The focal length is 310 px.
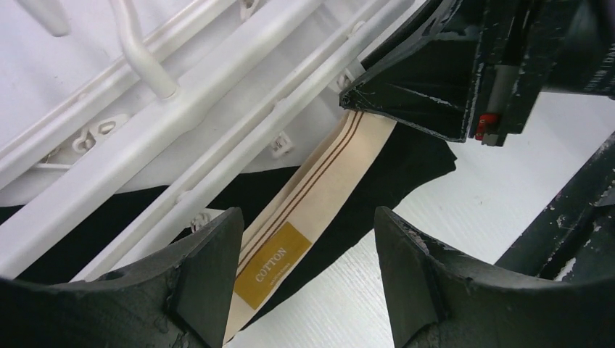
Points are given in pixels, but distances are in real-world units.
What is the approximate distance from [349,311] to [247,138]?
0.15m

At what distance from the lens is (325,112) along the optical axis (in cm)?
26.2

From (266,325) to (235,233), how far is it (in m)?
0.12

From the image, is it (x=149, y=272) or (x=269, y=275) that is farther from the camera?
(x=269, y=275)

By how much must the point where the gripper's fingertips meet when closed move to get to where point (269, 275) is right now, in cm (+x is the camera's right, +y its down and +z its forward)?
(-2.6, 4.6, 5.2)

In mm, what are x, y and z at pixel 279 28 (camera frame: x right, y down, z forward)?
(-22, -98, 208)

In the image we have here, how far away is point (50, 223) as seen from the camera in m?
0.17

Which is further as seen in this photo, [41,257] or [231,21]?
[231,21]

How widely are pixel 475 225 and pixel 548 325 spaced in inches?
9.70

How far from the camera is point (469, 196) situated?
27.2cm

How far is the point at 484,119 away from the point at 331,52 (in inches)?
3.62

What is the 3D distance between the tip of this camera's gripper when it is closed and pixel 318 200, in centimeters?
6.4

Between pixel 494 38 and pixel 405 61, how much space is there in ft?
0.14

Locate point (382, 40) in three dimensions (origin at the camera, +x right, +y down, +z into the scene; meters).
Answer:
(0.046, -0.088, 0.206)

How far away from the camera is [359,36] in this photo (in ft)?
0.62

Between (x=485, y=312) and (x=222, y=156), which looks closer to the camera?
(x=485, y=312)

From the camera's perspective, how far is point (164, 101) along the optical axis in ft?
0.63

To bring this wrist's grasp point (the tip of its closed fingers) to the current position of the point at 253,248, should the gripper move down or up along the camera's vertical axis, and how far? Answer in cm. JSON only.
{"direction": "down", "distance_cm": 2.8}

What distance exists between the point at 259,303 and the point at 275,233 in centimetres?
4.5

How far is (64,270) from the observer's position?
0.19 meters

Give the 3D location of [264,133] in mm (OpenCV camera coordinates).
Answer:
(-25, -22, 166)

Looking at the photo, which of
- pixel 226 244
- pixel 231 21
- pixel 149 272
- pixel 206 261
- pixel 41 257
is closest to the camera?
pixel 149 272

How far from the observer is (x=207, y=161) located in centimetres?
16.0

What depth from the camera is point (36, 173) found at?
209 mm

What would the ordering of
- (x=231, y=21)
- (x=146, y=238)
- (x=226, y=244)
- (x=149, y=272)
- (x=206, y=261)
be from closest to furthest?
(x=149, y=272)
(x=206, y=261)
(x=226, y=244)
(x=146, y=238)
(x=231, y=21)

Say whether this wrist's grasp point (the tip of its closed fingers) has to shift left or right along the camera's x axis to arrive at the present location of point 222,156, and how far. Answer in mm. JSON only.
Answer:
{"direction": "left", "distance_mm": 45}

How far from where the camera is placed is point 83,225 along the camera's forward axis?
0.669ft
